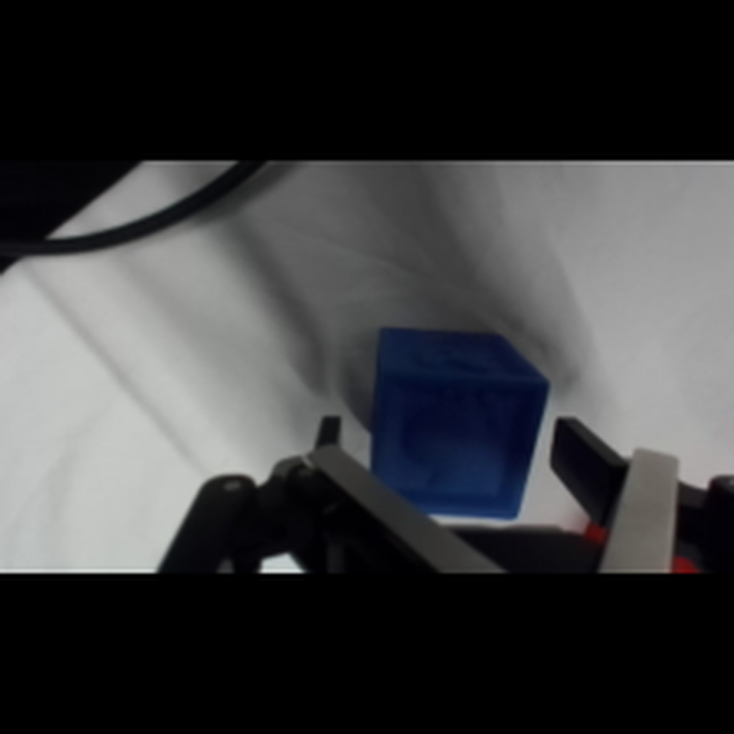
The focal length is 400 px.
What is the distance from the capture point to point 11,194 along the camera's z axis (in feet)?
0.523

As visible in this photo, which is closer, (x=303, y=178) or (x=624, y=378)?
(x=303, y=178)

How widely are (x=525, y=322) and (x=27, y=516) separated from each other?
27.2 centimetres

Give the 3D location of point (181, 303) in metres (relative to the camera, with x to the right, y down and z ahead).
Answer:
(-0.081, -0.030, 0.172)

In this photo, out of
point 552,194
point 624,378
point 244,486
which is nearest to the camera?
point 244,486

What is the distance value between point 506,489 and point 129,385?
17.1 centimetres

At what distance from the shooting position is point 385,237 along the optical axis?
16.2 centimetres

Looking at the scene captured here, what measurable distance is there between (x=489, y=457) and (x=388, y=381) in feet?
0.148

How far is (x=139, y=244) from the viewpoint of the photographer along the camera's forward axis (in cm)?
16.5

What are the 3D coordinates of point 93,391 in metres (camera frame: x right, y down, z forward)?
(-0.130, 0.009, 0.187)

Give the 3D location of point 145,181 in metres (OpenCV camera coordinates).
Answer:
(-0.088, -0.076, 0.157)

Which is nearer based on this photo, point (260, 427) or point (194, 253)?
point (194, 253)

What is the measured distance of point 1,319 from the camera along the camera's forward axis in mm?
177

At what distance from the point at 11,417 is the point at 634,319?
0.292 meters

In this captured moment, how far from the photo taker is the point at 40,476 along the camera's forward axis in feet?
0.668

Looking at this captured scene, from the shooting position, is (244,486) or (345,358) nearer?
(244,486)

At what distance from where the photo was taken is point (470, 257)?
0.536 feet

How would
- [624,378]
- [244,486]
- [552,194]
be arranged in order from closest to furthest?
[244,486], [552,194], [624,378]

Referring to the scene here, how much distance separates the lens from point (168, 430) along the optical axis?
0.633 ft

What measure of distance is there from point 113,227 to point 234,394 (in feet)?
0.279

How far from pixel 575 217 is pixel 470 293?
4.9 centimetres

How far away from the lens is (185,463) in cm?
19.9

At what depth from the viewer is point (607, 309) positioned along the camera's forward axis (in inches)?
6.65
